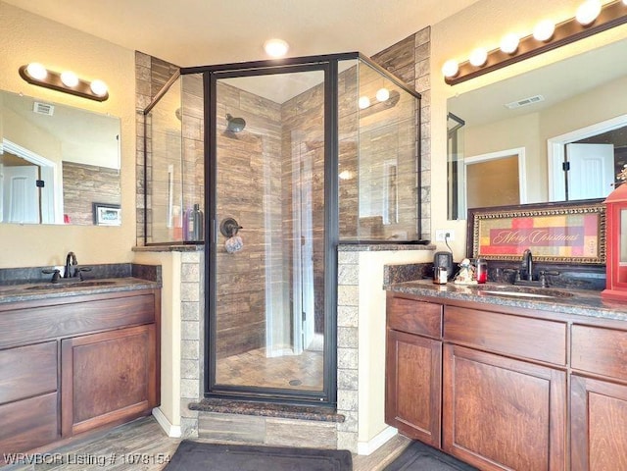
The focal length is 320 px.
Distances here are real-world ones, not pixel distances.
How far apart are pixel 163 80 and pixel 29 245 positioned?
1580 mm

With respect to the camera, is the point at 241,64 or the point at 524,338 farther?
the point at 241,64

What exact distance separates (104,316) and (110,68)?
183cm

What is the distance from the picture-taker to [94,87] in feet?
7.43

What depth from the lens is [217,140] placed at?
2.12 meters

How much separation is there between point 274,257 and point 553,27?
239 cm

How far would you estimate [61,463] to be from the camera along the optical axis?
5.43 ft

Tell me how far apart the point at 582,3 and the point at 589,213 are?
1.08 metres

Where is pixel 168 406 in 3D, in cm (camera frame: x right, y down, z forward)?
(-89, 104, 195)

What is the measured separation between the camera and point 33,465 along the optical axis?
1633mm

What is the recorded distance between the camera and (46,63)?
212 centimetres

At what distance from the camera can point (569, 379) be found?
4.01 ft

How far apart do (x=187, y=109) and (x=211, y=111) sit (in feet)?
0.85

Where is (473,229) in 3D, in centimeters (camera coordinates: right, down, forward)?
(103, -4, 204)

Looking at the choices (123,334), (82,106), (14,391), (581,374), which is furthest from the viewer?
(82,106)

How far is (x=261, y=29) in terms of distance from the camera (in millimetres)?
2260

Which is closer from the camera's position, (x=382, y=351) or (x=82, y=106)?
(x=382, y=351)

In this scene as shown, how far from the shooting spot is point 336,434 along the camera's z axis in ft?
5.78

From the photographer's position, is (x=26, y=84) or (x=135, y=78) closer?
(x=26, y=84)

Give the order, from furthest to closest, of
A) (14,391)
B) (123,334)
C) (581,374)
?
(123,334) → (14,391) → (581,374)

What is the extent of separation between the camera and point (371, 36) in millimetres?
2365

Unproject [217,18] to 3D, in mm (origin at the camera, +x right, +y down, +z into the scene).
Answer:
(-640, -1440, 2117)

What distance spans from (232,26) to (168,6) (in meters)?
0.41
